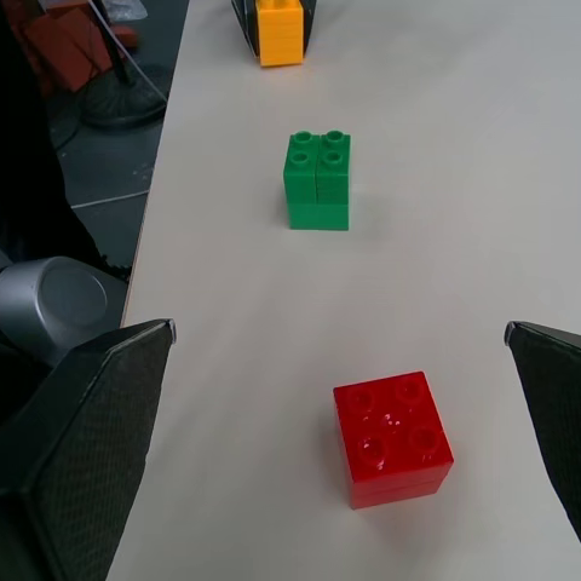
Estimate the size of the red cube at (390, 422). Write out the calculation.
True size ≈ 4.0 cm
Edges: (381, 378), (405, 497)
Size in the image = √((405 - 381)² + (497 - 378)²) = 121 px
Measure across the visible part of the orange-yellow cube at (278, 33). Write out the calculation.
True size ≈ 3.1 cm
Edges: (259, 33), (303, 33)
Size in the image = 303 - 259 = 44 px
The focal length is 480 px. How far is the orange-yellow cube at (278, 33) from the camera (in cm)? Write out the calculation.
Distance from the camera = focal length × true size / size in the image = 480 × 3.1 / 44 = 33.8 cm
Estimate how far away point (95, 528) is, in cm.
6.6
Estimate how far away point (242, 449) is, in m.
0.18
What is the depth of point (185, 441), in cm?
18.7
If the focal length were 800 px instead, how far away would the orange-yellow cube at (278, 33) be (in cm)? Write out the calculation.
Distance from the camera = focal length × true size / size in the image = 800 × 3.1 / 44 = 56.4 cm
